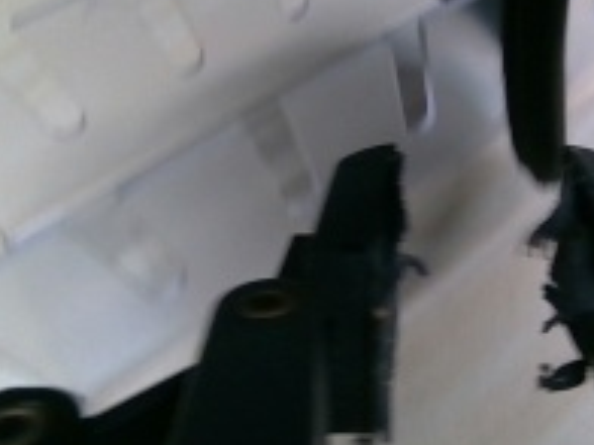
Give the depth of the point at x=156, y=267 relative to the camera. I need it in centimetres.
Around 16.5 cm.
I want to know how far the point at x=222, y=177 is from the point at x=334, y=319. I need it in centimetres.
Around 8.0 cm.
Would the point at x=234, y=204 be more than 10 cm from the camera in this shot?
Yes.
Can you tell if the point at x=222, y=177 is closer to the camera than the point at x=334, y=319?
No.
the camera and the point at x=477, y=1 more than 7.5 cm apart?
Yes.
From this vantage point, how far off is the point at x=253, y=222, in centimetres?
Around 17.2 cm.
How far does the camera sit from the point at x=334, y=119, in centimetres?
Around 15.9 cm.
